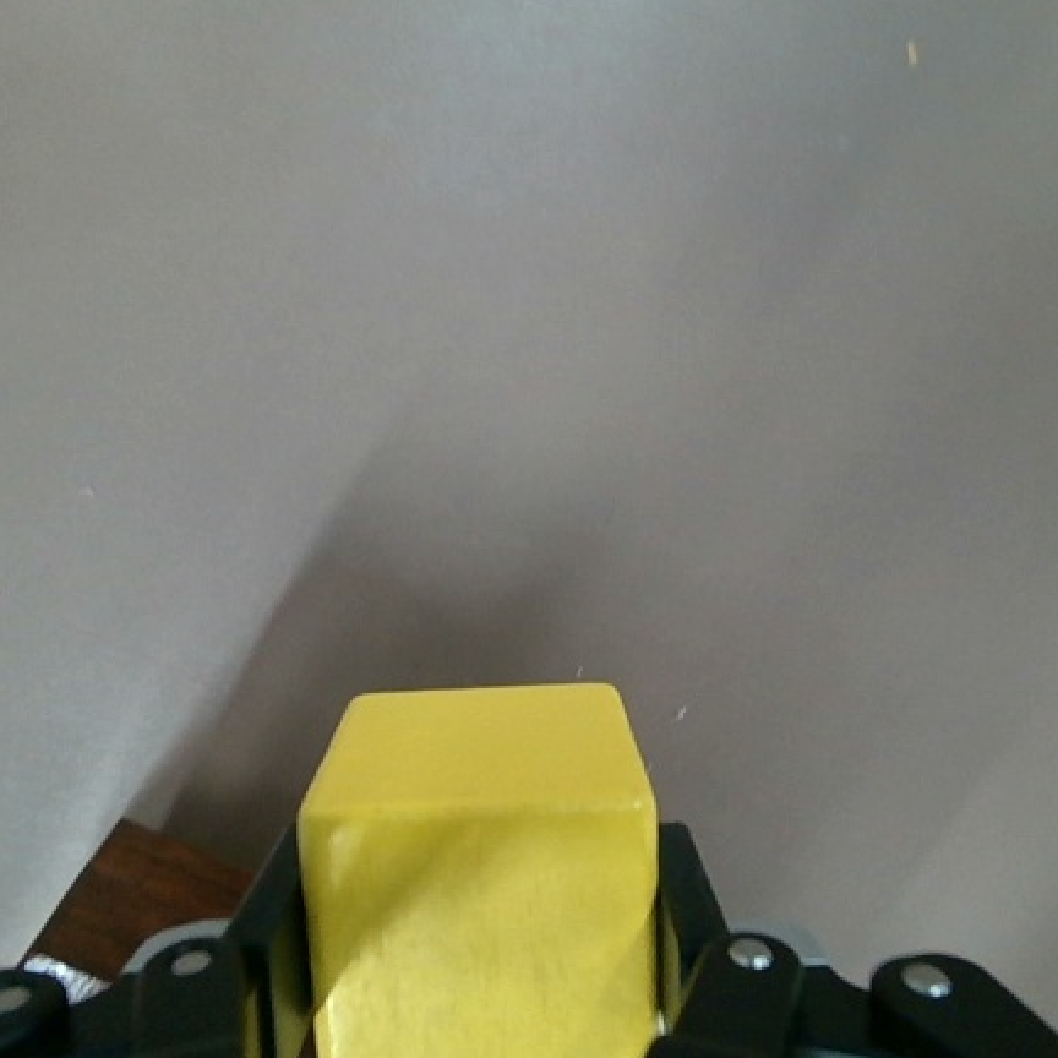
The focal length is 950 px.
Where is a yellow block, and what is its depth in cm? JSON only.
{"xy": [478, 821], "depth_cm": 12.7}
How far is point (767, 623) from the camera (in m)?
0.457
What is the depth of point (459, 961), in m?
0.129
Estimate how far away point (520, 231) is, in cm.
40.5
